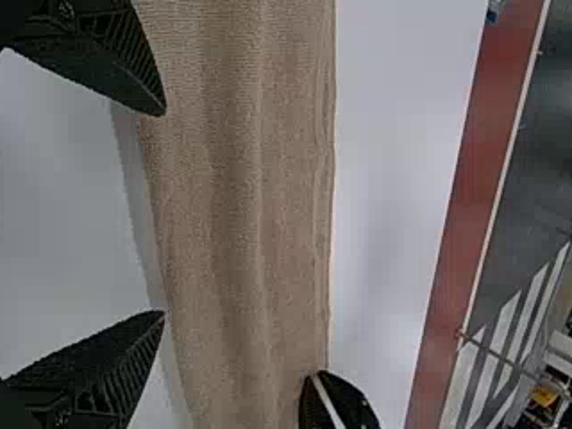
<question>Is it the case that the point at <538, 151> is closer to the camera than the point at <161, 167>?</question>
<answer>nope</answer>
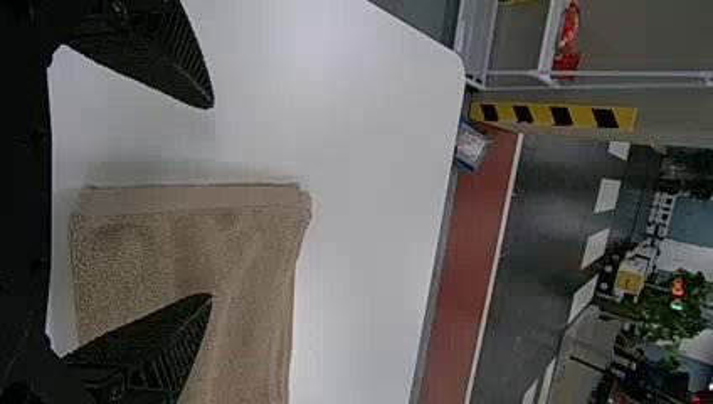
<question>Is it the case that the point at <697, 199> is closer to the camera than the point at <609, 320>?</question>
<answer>nope</answer>
